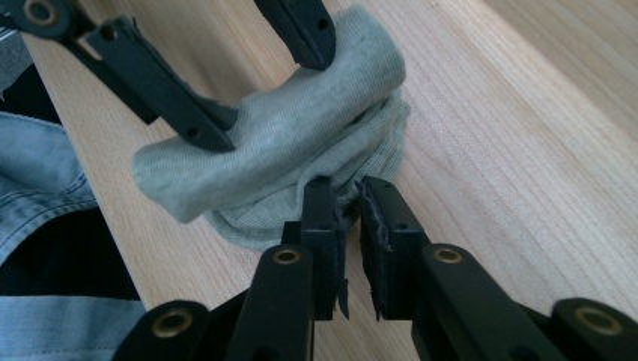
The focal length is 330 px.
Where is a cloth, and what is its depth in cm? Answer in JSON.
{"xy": [319, 127], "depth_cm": 8.7}
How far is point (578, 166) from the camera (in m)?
0.111
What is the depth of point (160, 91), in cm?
7.8
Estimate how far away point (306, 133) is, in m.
0.087
